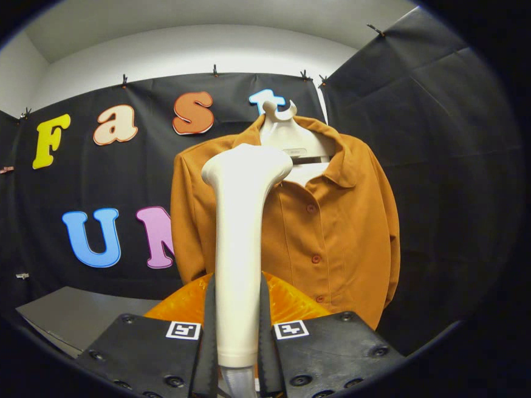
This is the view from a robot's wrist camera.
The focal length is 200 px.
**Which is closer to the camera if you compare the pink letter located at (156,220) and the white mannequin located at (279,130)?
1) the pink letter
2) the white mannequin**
2

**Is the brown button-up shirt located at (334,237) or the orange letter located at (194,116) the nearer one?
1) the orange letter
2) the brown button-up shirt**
2

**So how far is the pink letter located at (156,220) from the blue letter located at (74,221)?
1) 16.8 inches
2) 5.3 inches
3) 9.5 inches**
1

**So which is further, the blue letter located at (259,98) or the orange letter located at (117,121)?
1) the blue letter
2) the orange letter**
1

